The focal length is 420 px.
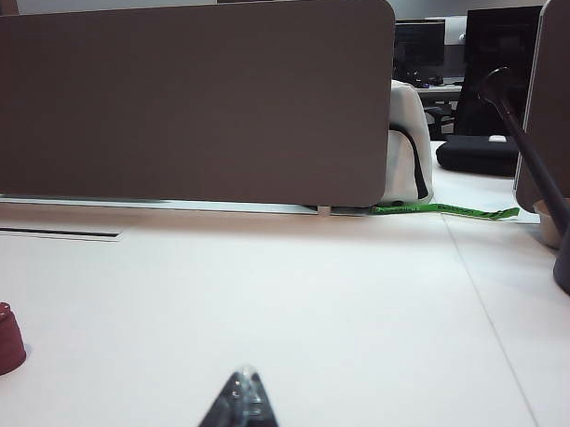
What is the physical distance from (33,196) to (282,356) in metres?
0.715

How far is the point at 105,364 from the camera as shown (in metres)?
0.393

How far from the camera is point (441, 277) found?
52.7 centimetres

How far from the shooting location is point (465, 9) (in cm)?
410.1

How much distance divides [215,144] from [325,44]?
242mm

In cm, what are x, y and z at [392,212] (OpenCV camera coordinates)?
(18.9, -0.2, 74.3)

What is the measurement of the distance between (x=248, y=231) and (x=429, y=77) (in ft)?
11.642

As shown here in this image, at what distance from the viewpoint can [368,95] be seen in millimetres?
651

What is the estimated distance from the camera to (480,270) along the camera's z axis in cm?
54.3

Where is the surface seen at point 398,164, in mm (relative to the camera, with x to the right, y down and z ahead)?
(198, -87, 743)

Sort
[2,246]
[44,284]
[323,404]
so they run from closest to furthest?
1. [323,404]
2. [44,284]
3. [2,246]

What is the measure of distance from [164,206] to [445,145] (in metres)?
0.675

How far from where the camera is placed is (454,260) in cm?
56.7

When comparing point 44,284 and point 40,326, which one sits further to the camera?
point 44,284

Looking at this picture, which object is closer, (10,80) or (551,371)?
(551,371)

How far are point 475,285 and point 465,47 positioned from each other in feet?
9.968

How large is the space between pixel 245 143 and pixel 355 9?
10.39 inches

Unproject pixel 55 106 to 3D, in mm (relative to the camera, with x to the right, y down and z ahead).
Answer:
(-402, -188, 743)

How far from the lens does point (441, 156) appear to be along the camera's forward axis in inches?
40.11

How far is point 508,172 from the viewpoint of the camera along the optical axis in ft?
3.092

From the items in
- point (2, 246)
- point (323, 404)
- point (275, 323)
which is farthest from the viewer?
point (2, 246)

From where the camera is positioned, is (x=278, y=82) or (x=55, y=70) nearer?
(x=278, y=82)

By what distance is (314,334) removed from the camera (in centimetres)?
42.5
